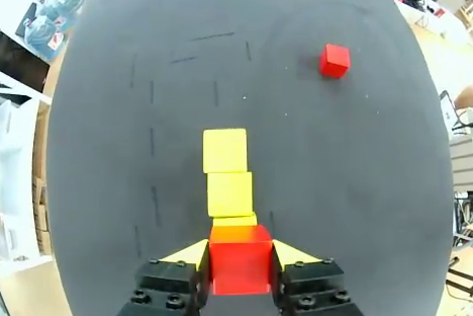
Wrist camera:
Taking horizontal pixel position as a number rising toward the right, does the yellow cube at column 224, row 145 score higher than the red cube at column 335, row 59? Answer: No.
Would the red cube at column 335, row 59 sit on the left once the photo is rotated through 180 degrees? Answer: Yes.
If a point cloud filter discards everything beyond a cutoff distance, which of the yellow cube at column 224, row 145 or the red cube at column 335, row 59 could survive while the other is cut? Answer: The yellow cube.
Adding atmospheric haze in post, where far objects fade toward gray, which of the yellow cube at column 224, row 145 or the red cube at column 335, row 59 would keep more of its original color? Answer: The yellow cube.
